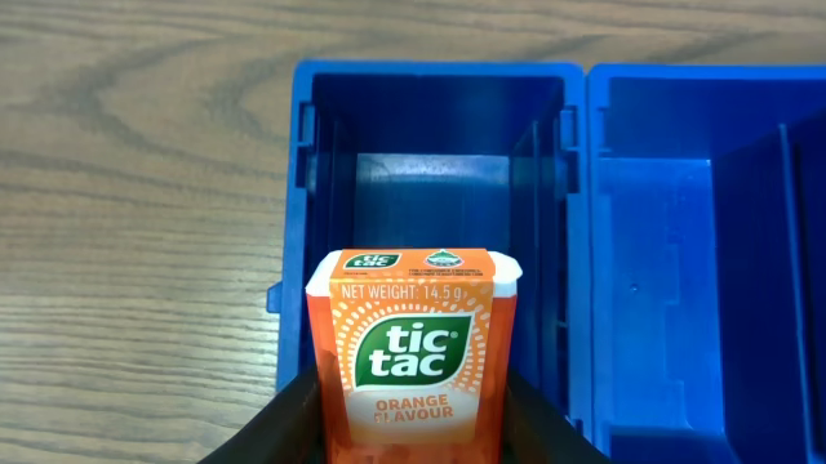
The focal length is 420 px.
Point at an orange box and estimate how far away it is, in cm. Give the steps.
Position in the image: (414, 307)
Endpoints: (316, 356), (507, 356)
Apparent span = 507 − 316 = 191 px
Physical span ≈ 3.3 cm
Distance from the camera = focal length × physical span ÷ apparent span = 420 × 3.3 ÷ 191 = 7.3 cm
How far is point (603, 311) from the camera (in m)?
0.13
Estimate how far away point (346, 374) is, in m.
0.07
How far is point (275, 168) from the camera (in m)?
0.23
